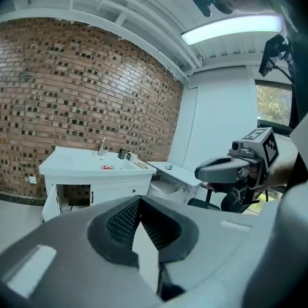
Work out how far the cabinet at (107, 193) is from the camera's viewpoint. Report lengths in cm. 71 centimeters.
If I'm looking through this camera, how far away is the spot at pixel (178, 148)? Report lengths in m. 1.79 meters.
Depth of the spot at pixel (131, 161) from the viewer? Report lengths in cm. 112 centimeters.
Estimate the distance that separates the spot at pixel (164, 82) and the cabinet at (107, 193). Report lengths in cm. 187 centimeters.
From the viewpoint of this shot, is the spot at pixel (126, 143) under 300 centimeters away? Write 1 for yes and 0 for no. 1
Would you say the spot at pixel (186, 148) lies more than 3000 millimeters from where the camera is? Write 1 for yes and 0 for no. 0
